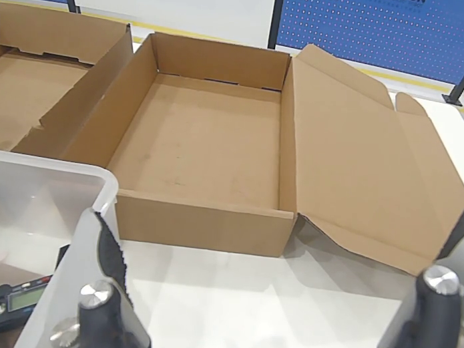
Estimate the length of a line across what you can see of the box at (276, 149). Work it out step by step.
Physical size ≈ 51.9 cm
Edges: (43, 121), (455, 171)
Size in pixels = √((455 − 43)² + (171 − 121)²) = 415 px
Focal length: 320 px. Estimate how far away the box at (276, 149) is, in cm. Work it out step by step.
Depth = focal length × physical size / size in pixels = 320 × 51.9 / 415 = 40.0 cm
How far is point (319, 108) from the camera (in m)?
0.41
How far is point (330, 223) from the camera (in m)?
0.28
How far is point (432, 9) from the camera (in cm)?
205.4
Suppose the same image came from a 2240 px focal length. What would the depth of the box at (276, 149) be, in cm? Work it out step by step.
Depth = focal length × physical size / size in pixels = 2240 × 51.9 / 415 = 280.1 cm
